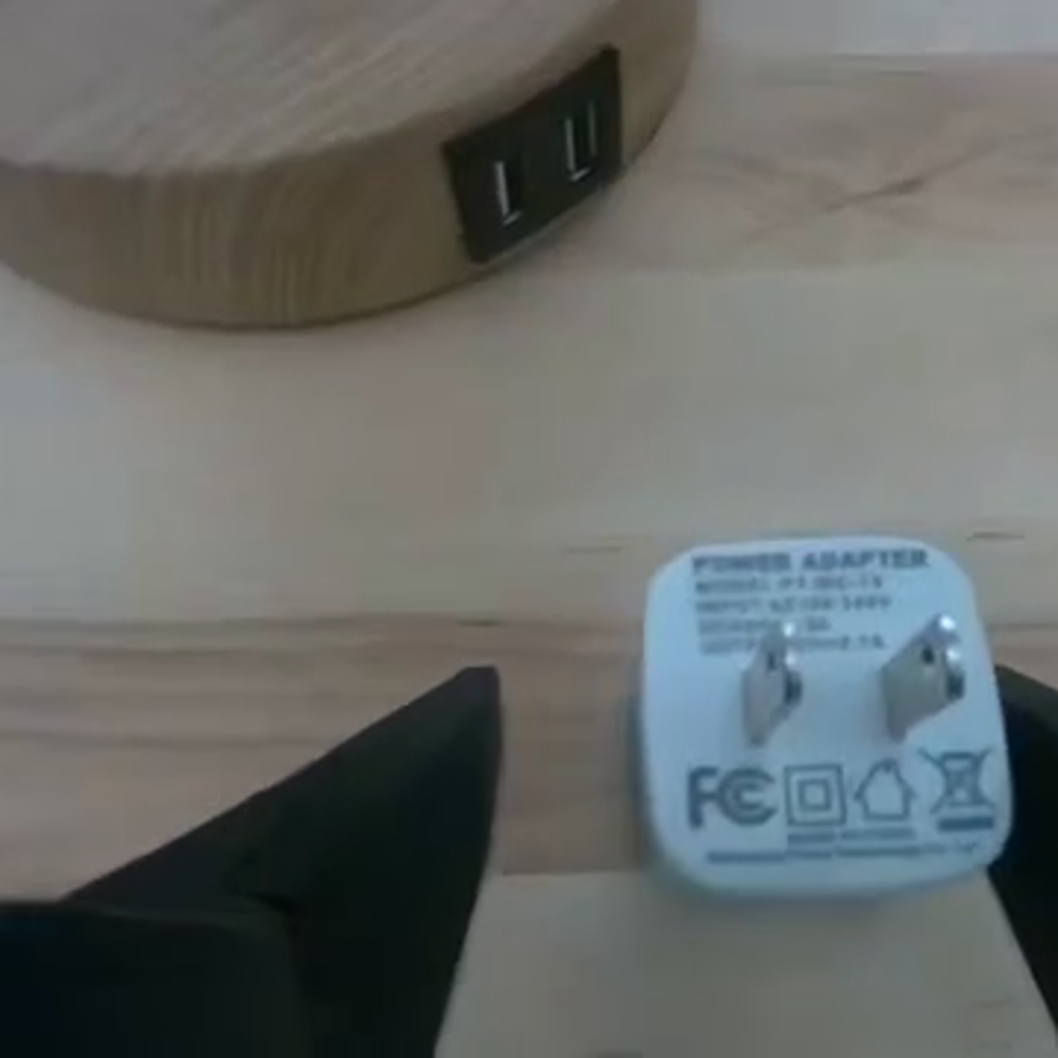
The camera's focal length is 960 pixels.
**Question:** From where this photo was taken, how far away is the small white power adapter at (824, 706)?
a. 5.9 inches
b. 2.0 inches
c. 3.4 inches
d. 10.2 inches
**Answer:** c.

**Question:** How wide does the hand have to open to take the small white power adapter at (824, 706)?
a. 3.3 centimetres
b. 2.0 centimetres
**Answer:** a.

